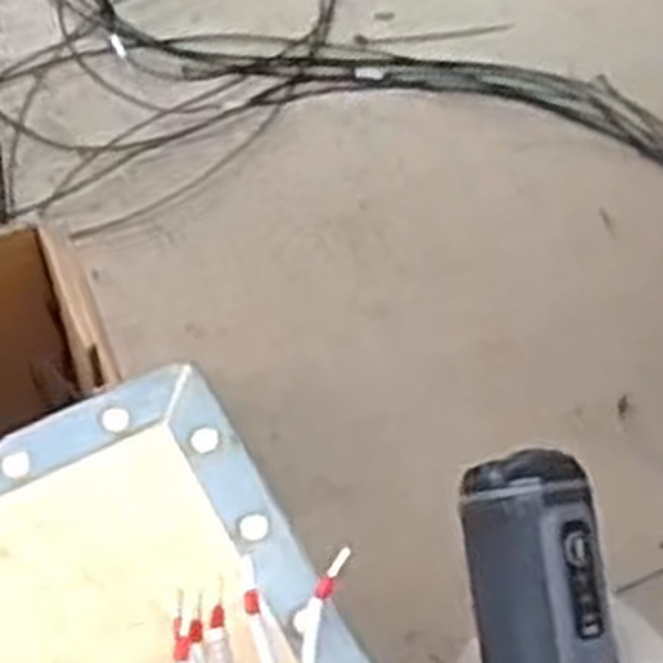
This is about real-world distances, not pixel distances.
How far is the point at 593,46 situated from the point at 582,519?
905 mm

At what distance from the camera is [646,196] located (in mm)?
1114

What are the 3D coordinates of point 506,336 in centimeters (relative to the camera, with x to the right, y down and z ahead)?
(13.0, 0.4, 104.4)

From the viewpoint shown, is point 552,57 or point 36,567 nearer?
point 36,567

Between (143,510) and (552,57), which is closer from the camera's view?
(143,510)

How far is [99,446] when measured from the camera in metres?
0.520

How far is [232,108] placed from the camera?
113.1cm

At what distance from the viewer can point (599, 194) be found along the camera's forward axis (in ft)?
3.651

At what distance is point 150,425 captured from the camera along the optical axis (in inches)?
20.62

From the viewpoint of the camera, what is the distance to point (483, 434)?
0.997 m

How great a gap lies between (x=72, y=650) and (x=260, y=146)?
68.8 cm

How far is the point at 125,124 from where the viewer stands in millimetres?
1121

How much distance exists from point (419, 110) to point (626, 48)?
19.6cm

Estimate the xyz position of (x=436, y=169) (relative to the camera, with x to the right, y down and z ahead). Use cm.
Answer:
(8.3, -12.8, 111.8)

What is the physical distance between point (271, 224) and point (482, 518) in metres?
0.729

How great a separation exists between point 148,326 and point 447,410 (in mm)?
227

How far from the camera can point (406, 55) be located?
1.187 metres

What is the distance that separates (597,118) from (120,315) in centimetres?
42.7

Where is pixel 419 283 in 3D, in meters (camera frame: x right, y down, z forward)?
(0.067, -0.036, 1.065)

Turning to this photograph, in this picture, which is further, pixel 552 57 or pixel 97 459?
pixel 552 57

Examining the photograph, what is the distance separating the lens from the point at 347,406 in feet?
3.308
